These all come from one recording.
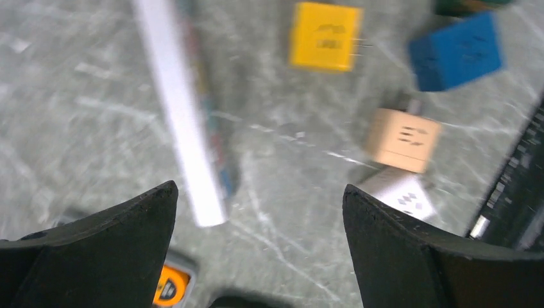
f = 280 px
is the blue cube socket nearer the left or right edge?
right
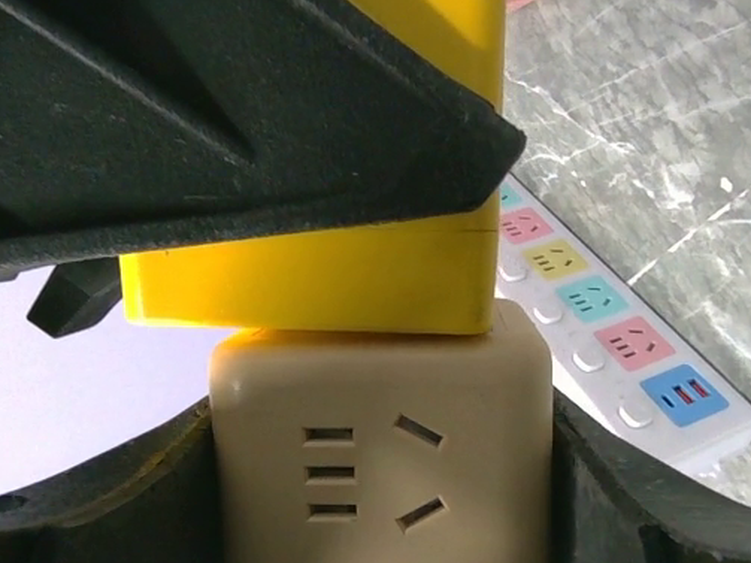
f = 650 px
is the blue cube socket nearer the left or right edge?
right
